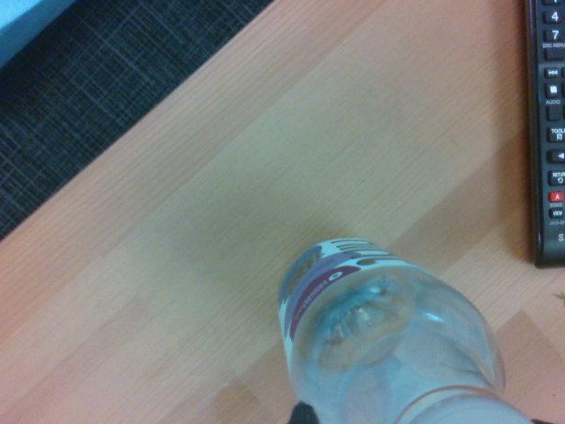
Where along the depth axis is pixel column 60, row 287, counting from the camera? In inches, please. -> ~12.6in
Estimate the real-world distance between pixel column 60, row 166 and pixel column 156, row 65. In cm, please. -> ~19.8cm
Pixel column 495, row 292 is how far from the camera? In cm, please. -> ~34.4cm
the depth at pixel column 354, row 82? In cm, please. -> ~32.7cm
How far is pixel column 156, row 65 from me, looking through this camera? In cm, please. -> ~78.8cm
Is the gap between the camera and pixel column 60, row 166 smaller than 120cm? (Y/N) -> Y
